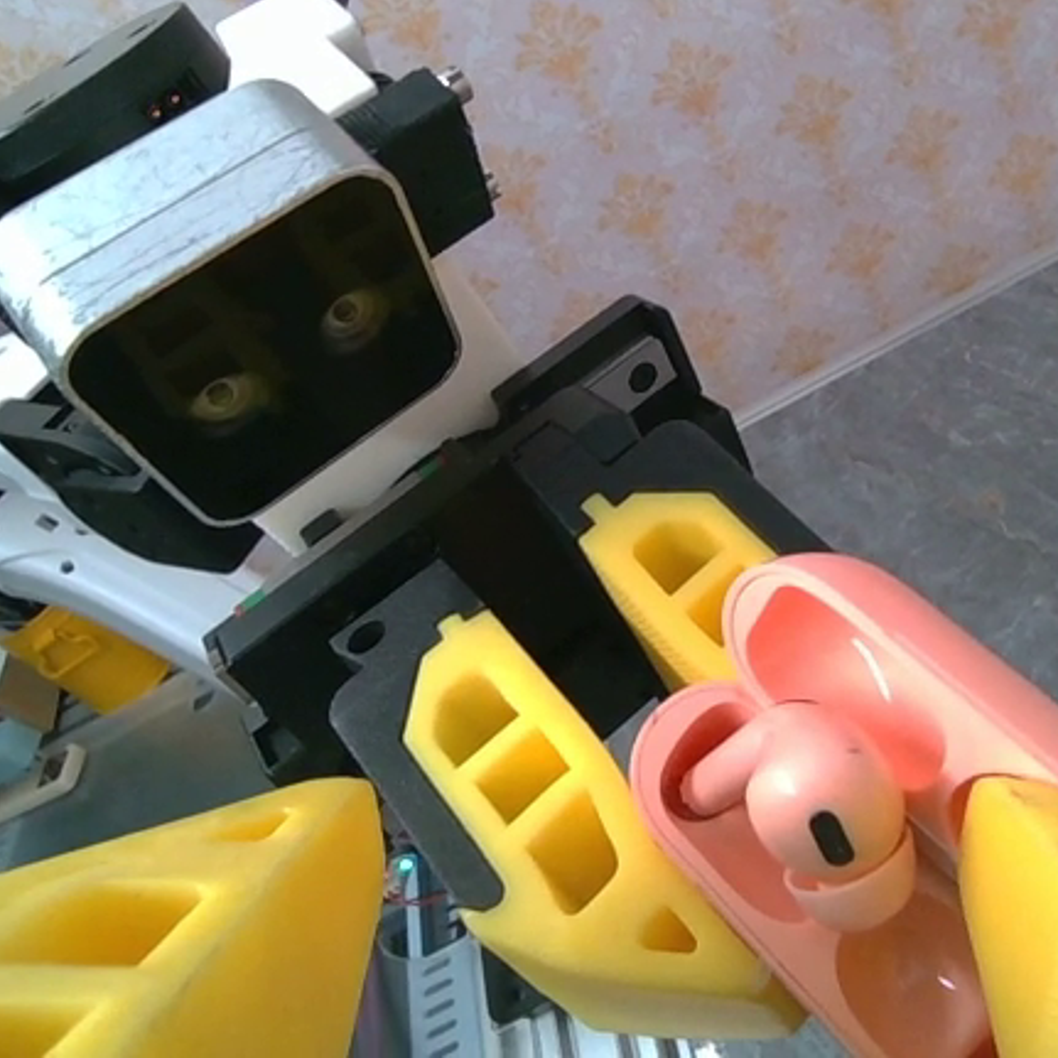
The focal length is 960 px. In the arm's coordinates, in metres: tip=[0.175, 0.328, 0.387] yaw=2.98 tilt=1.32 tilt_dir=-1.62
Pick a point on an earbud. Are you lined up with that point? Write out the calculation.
Earbud: at (828, 813)
Spot straight below the gripper: (727, 886)
Offset right in the picture ~ 0.015 m
Offset up in the picture ~ -0.002 m
Picture right, in the arm's axes = (cos(yaw), sin(yaw)) = (cos(2.98), sin(2.98)) = (-0.987, 0.161)
Picture up, in the arm's axes = (-sin(yaw), cos(yaw)) = (-0.161, -0.987)
Move = offset right * picture right + offset up * picture up = 0.015 * (-0.987, 0.161) + (-0.002) * (-0.161, -0.987) = (-0.014, 0.004) m
Goal = tip + move = (0.175, 0.328) + (-0.014, 0.004) = (0.161, 0.332) m
Length of the move = sqrt((-0.014)**2 + 0.004**2) = 0.015 m
Lined up (within 0.02 m)? 0.015 < 0.02, so yes
